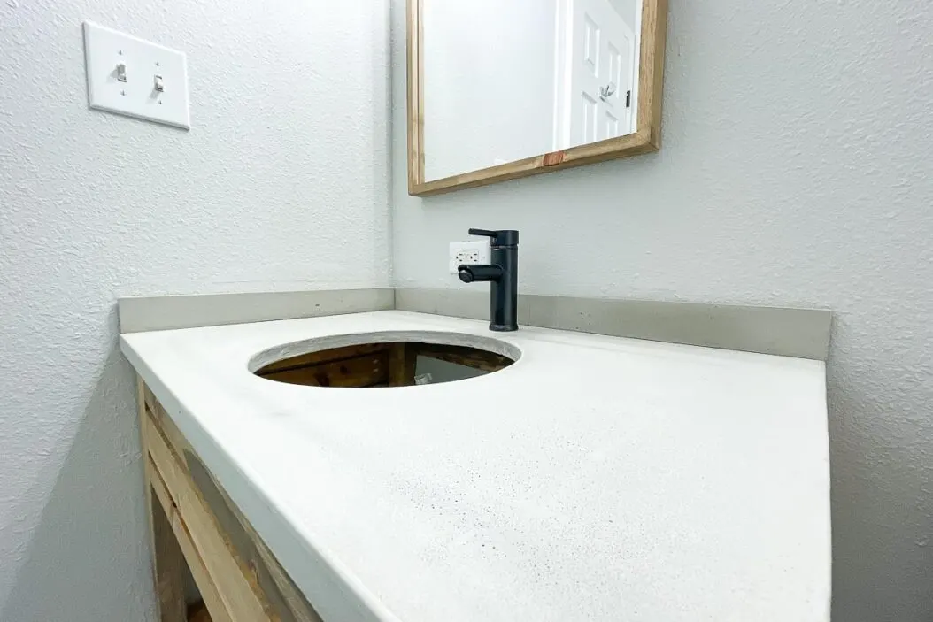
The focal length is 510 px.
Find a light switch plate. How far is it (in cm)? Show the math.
Pixel: (135, 76)
Endpoints: (84, 43), (190, 119)
Apparent span = sqrt((190 - 84)**2 + (119 - 43)**2) = 130 px
True span ~ 14.8 cm
Depth = focal length * true span / apparent span = 510 * 14.8 / 130 = 58.1 cm
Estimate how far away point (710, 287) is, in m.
0.52
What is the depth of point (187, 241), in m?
0.63
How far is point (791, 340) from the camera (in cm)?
47.4
